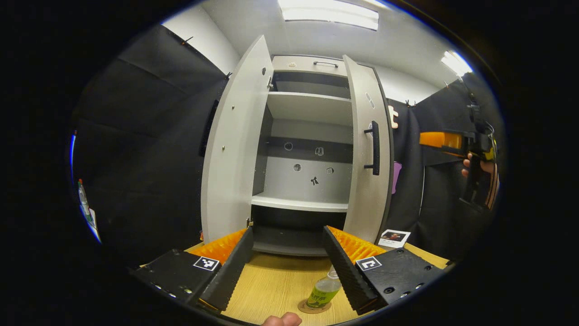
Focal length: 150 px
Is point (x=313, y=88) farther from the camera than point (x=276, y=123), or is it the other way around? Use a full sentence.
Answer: From the camera's viewpoint, the farther of point (x=313, y=88) and point (x=276, y=123) is point (x=276, y=123).
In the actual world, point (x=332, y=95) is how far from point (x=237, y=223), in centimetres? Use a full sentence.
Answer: Going straight from point (x=332, y=95) to point (x=237, y=223) covers 73.8 centimeters.
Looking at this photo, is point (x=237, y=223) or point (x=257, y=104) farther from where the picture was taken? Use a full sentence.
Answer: Comparing point (x=237, y=223) with point (x=257, y=104), the object at greater depth is point (x=257, y=104).
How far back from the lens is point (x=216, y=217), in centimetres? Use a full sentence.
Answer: Measured from the camera, point (x=216, y=217) is 21.0 centimeters away.
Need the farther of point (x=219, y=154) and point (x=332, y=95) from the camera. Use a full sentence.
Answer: Looking at point (x=219, y=154) and point (x=332, y=95), the one further back is point (x=332, y=95).
